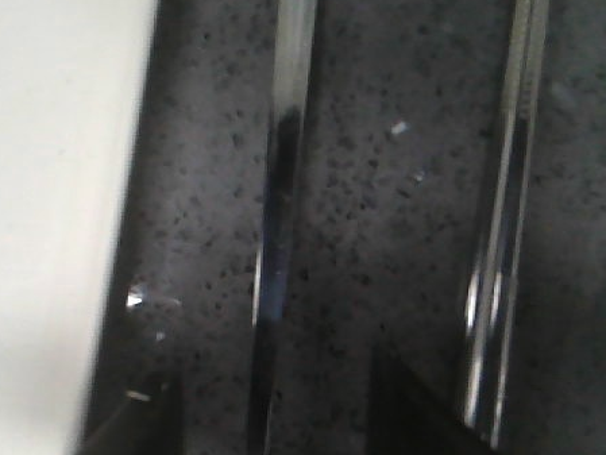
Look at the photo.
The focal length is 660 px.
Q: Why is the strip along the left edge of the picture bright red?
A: The strip along the left edge isn't red; it is a pale off-white.
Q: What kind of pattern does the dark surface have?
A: It is covered in small, irregular speckles, mostly darker with a few bright ones.
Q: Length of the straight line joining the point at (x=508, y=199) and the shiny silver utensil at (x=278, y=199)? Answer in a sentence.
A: Taking depth into account, the point at (x=508, y=199) and the shiny silver utensil at (x=278, y=199) are 5.2 centimeters apart.
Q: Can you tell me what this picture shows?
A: It is a blurry close-up of two long, thin, shiny metallic objects lying on a dark speckled surface, with a pale off-white area on the left and dark blurry shapes along the bottom.
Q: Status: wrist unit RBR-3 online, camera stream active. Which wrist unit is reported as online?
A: RBR-3
